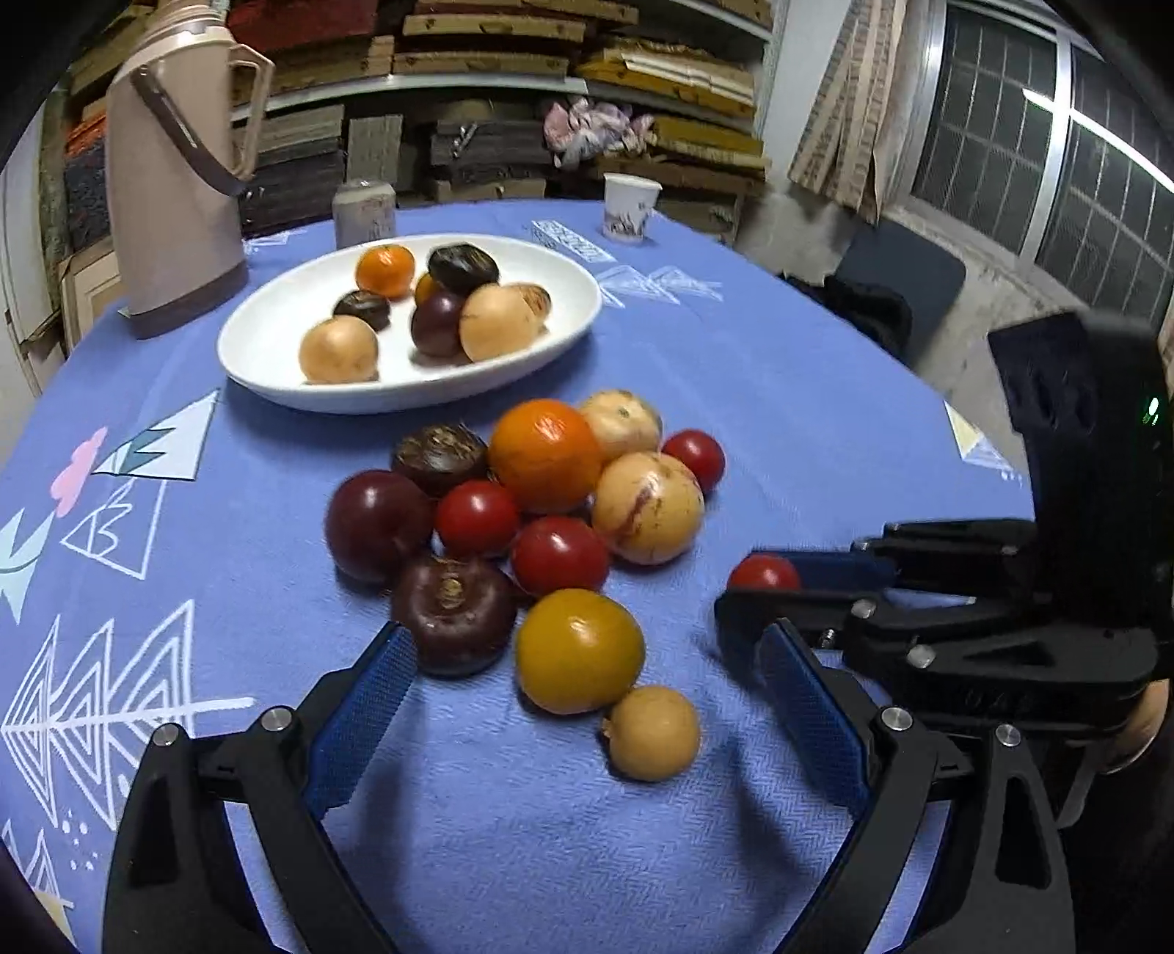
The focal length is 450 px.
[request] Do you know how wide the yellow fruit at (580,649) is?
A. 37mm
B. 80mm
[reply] A
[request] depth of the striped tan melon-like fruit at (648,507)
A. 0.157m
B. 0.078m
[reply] A
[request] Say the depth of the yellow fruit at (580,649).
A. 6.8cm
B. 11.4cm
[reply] B
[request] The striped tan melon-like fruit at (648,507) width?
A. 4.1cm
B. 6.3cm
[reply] A
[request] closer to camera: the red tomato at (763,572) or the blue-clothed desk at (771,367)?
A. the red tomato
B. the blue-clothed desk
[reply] A
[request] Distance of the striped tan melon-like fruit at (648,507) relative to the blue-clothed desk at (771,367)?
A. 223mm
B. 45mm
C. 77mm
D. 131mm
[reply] A
